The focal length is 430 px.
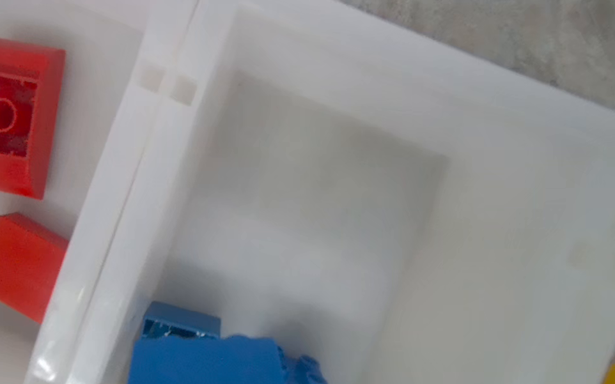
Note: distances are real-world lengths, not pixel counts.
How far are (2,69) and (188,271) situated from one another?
0.113m

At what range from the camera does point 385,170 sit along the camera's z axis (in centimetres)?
19.9

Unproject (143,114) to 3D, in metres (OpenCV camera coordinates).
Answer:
(-0.045, -0.020, 0.110)

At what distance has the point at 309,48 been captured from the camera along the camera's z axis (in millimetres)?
129

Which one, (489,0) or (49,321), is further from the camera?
(489,0)

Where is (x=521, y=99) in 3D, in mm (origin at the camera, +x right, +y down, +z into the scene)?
(53, -22, 125)

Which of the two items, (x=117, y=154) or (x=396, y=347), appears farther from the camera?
(x=396, y=347)

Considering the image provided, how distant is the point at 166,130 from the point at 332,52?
50mm

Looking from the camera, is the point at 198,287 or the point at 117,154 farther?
the point at 198,287

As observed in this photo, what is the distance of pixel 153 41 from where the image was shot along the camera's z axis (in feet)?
0.359

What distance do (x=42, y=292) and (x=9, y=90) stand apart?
82 millimetres

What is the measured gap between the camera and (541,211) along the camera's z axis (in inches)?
5.07

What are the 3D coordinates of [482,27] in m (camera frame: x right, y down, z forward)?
(0.072, -0.067, 0.206)

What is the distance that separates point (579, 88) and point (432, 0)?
7.1 centimetres

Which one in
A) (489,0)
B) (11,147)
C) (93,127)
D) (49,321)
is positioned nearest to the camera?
(49,321)

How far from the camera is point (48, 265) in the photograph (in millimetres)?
165

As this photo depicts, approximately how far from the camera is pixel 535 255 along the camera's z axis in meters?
0.128

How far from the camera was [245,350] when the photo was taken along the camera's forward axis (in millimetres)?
93

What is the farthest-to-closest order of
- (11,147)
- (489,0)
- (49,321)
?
(489,0) > (11,147) > (49,321)

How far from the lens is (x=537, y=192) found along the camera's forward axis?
133 millimetres

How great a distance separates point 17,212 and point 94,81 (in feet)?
0.223

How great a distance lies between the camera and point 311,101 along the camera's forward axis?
191 millimetres

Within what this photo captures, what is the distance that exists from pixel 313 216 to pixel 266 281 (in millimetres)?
35
